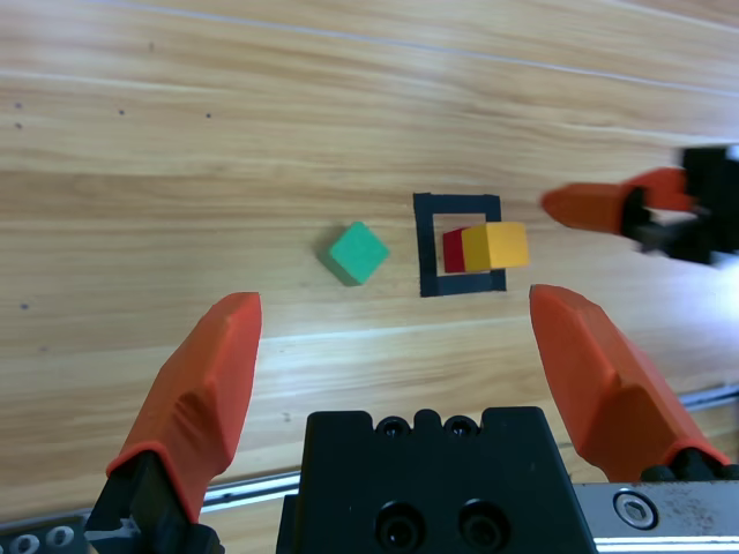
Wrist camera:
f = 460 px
real distance the spot at column 470, row 493 to the spot at column 449, row 203: 0.417 m
range to the spot at column 470, row 493: 0.065 m
the spot at column 53, row 135 depth value: 0.346 m
distance the spot at column 349, row 203 to the spot at column 53, row 135: 0.241 m
shallower of the spot at column 584, row 102 and the spot at column 349, row 203: the spot at column 349, row 203
the spot at column 460, row 498 compared to the spot at column 449, row 203, nearer: the spot at column 460, row 498
the spot at column 706, row 105 observed depth: 0.612 m
